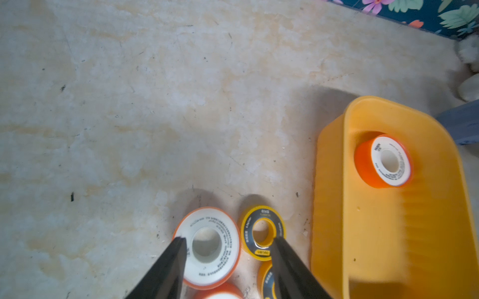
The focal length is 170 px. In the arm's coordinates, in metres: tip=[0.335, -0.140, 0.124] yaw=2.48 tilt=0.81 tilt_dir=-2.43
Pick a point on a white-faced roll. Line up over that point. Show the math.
White-faced roll: pixel (208, 228)
Going straight down, the gripper lands at: (216, 227)
Gap right in the image: about -0.007 m
Gap up in the image: about -0.003 m
Image right, in the arm's axes = (cos(yaw), sin(yaw)) = (cos(2.48), sin(2.48)) = (-0.789, 0.614)
Image up, in the arm's axes = (-sin(yaw), cos(yaw)) = (-0.614, -0.789)
Move = gap right * image right + gap up * image up = -0.007 * (-0.789, 0.614) + (-0.003) * (-0.614, -0.789) = (0.007, -0.002) m
Goal = tip + move = (0.335, -0.140) + (0.007, -0.002) = (0.342, -0.142) m
Distance to move = sqrt(0.007^2 + (-0.002)^2) = 0.007 m
Lined up already (within 0.02 m)? 0.007 < 0.02, so yes
